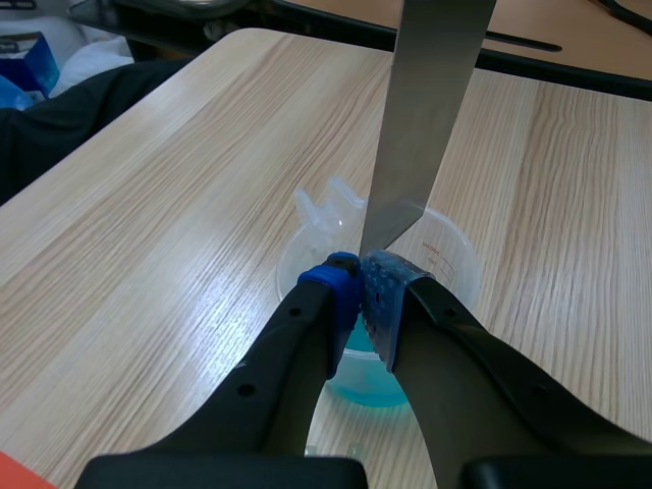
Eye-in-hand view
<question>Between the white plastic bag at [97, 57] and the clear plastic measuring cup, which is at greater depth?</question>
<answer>the white plastic bag</answer>
